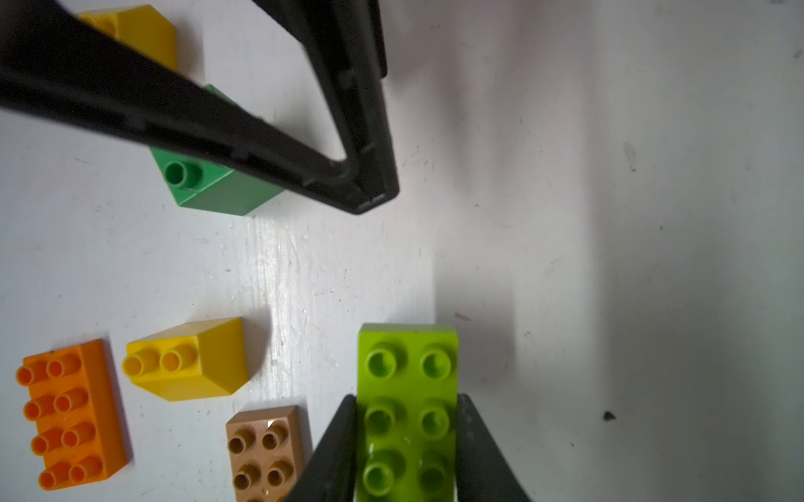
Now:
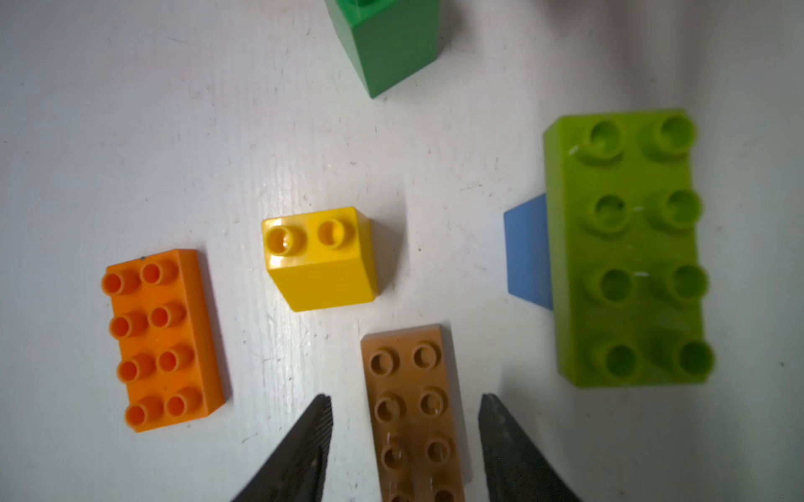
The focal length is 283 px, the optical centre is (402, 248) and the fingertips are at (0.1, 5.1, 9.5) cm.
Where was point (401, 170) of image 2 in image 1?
[267, 277]
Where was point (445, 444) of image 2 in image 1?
out of view
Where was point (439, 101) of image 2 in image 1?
[298, 219]
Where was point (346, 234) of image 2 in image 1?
[186, 360]
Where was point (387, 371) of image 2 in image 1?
[241, 450]
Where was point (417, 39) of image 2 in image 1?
[259, 185]
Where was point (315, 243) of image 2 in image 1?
[162, 367]
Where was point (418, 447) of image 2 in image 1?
out of view
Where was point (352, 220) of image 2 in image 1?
[195, 344]
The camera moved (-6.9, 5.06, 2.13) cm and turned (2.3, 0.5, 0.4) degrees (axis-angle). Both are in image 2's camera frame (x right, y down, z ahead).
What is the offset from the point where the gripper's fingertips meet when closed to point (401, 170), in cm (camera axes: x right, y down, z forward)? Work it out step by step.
Match in image 1: (267, 277)
Lens distortion: small
With the camera's turn undone = (267, 277) rotated by (-2.3, -0.5, -0.4) degrees = (264, 290)
Disparity in x = 264 - 401 = -137 px
Pixels from centre = 264 - 402 = -138 px
Depth = (focal length * move right - pixels from centre * move ahead) / disparity = (283 * (-6.9) - (-138) * 2.13) / (-137) = (-1952.7 - (-293.94)) / (-137) = -1658.76 / (-137) = 12.1 cm
Right of the camera ~ 0.0 cm
Down from the camera ~ -3.1 cm
Offset = (right, down, depth) - fingertips = (0.0, -3.1, 12.1) - (0.1, 5.1, 9.5) = (-0.1, -8.2, 2.6) cm
Between the fingers? no
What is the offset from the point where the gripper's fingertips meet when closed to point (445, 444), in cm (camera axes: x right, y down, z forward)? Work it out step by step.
Match in image 1: out of view, so can't triangulate
Depth by eye ~ 10.7 cm
Right of the camera ~ 1.6 cm
Down from the camera ~ 6.9 cm
Offset = (right, down, depth) - fingertips = (1.6, 6.9, 10.7) - (0.1, 5.1, 9.5) = (1.5, 1.8, 1.2) cm
Between the fingers? no
